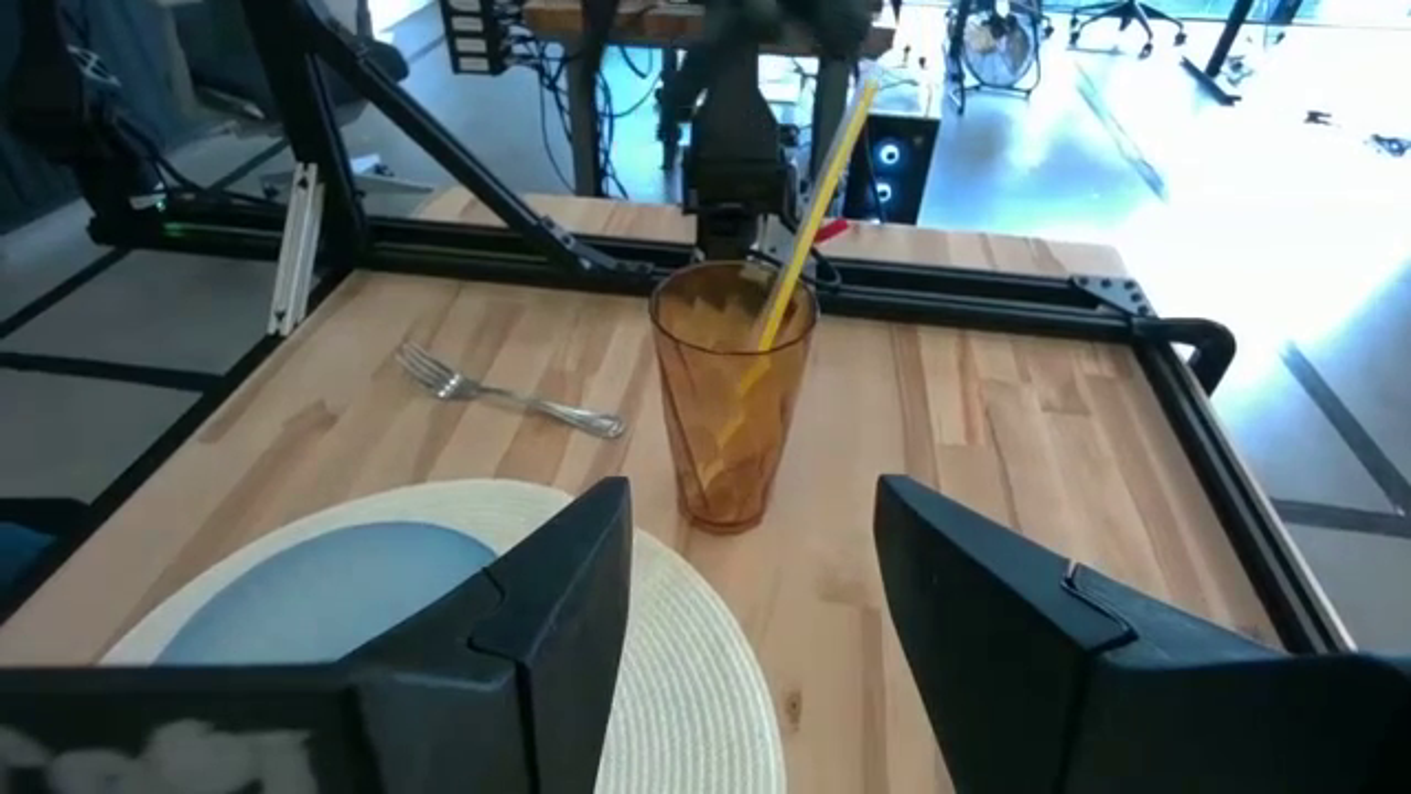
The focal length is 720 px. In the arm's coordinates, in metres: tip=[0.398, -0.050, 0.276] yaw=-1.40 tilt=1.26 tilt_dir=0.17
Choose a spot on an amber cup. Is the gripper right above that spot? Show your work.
Amber cup: at (728, 382)
Spot straight below the gripper: below the picture
Gap right in the picture ≈ 0.001 m
Gap up in the picture ≈ 0.218 m
Picture right, in the arm's axes = (cos(yaw), sin(yaw)) = (cos(-1.40), sin(-1.40)) = (0.170, -0.985)
Picture up, in the arm's axes = (-sin(yaw), cos(yaw)) = (0.985, 0.170)
Move = gap right × picture right + gap up × picture up = 0.001 × (0.170, -0.985) + 0.218 × (0.985, 0.170) = (0.215, 0.036) m
Target = tip + move = (0.398, -0.050) + (0.215, 0.036) = (0.613, -0.014) m
Length of the move = √(0.215² + 0.036²) = 0.218 m
Lined up (within 0.02 m)? 0.218 ≥ 0.02, so no
